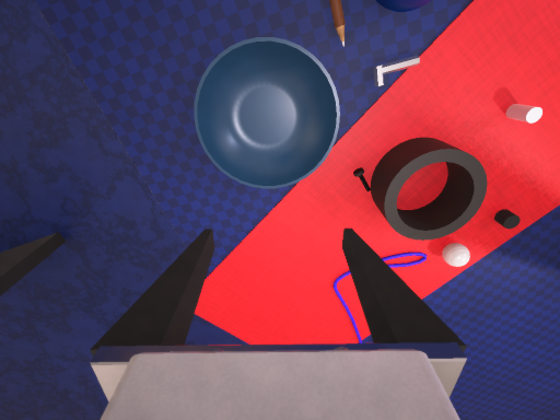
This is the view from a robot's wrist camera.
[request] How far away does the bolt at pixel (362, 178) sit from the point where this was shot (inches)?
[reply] 12.4 inches
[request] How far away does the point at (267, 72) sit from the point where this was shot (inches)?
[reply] 10.6 inches
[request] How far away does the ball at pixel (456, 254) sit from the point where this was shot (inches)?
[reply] 13.5 inches
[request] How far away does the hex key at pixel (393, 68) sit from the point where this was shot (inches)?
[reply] 10.5 inches
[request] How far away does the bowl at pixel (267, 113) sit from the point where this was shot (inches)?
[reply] 11.4 inches
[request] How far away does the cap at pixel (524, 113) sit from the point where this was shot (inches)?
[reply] 10.7 inches
